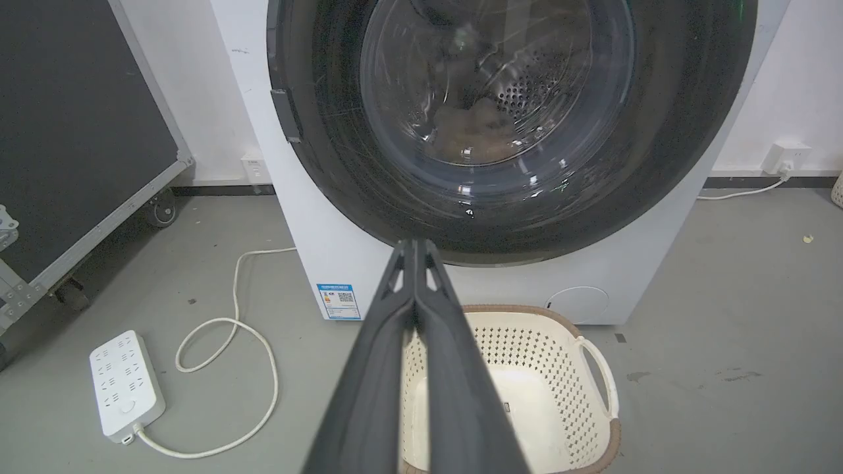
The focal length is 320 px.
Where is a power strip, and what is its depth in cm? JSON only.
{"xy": [130, 400], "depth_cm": 57.2}
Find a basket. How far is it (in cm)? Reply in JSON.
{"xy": [534, 346], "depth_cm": 56.0}
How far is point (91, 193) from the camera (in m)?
0.769
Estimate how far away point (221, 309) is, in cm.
76.8
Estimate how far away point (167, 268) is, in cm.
91.0
